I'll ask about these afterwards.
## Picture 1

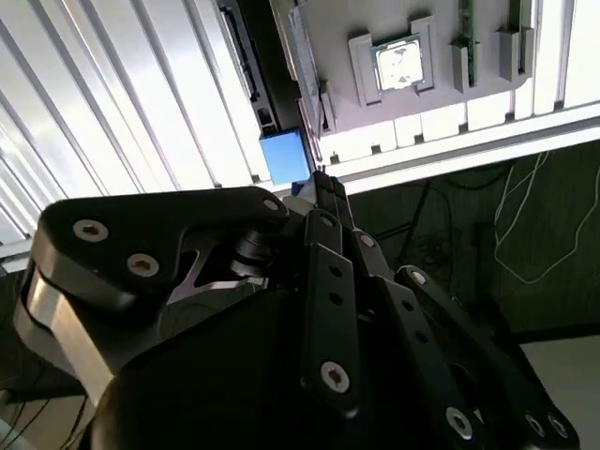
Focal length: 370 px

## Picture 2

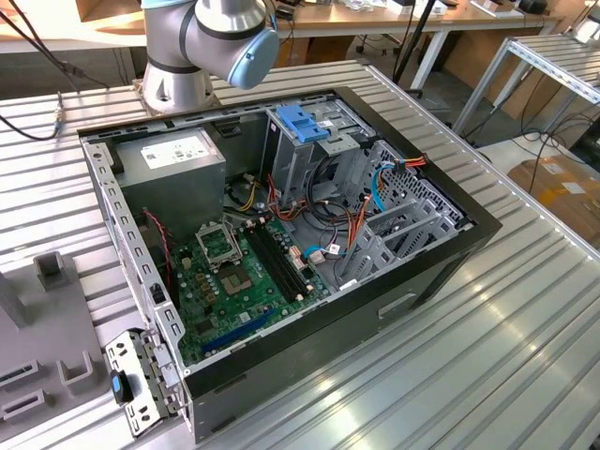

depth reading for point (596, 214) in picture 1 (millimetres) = 1332
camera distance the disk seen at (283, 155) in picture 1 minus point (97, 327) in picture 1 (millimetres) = 117
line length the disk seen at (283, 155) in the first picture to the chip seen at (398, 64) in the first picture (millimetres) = 163
